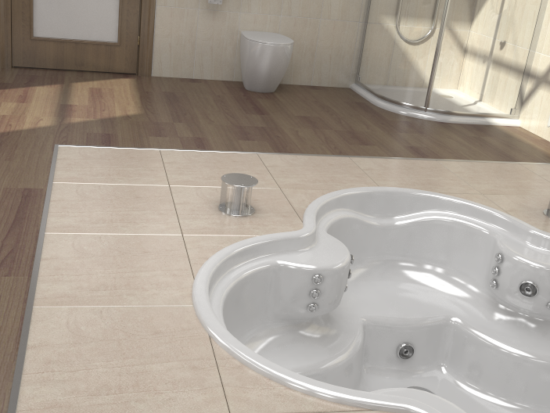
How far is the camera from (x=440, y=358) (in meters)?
3.08

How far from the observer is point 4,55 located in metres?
4.65

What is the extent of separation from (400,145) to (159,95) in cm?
158

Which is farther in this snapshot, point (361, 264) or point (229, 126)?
point (229, 126)

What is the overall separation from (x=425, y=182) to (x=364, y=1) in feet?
7.19

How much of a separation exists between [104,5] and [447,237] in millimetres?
2916

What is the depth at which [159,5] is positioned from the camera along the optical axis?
15.7ft

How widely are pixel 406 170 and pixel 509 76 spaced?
61.3 inches

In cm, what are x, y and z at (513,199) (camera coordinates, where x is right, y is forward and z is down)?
(113, 337, -4)

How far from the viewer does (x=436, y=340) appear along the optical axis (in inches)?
120

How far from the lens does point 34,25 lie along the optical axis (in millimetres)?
4666

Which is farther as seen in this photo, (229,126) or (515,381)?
(229,126)

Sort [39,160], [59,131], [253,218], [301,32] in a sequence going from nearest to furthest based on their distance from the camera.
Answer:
[253,218]
[39,160]
[59,131]
[301,32]

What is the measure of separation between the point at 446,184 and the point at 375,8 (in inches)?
80.5

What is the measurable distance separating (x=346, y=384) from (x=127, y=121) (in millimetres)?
1940

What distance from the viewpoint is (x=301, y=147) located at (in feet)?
12.3

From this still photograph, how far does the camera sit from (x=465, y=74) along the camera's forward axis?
4590mm

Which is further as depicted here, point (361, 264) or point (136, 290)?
point (361, 264)

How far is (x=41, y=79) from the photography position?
14.8 ft

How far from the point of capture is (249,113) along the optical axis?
14.1 ft

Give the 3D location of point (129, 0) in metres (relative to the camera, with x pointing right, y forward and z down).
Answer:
(-1.01, 4.74, -1.44)

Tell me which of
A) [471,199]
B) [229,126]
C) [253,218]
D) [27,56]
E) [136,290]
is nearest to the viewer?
[136,290]

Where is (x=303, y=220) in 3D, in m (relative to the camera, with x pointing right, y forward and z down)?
(0.11, 2.78, 0.06)
